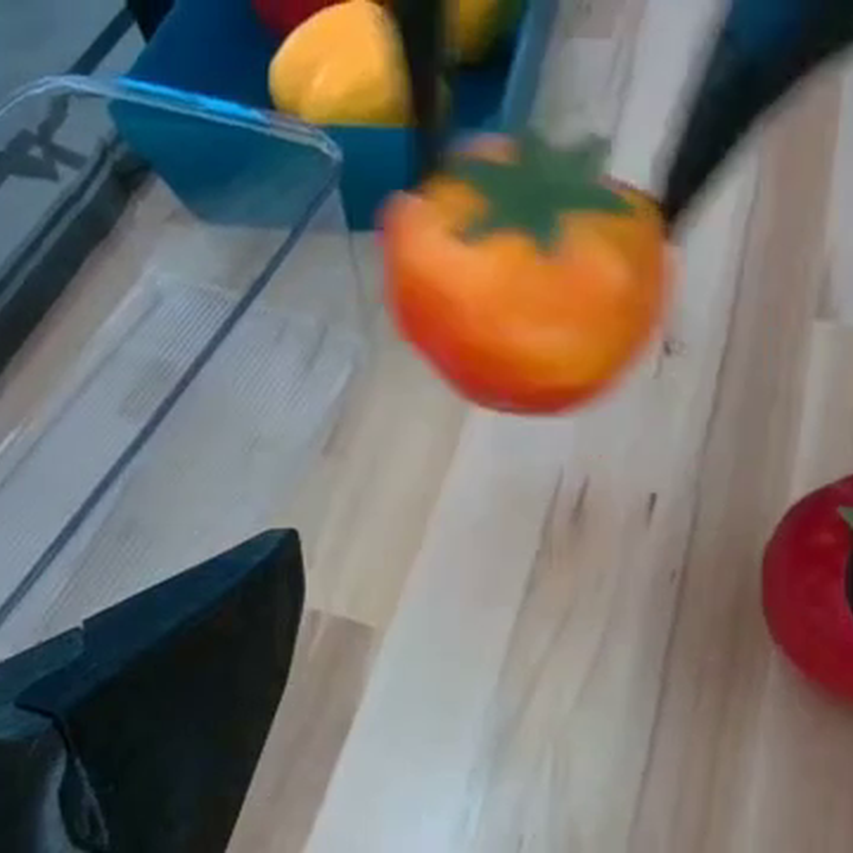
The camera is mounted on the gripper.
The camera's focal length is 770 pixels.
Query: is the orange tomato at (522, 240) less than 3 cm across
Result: No
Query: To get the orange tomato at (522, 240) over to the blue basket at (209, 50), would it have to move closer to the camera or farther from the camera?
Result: farther
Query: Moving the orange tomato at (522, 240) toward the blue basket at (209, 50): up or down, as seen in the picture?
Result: up
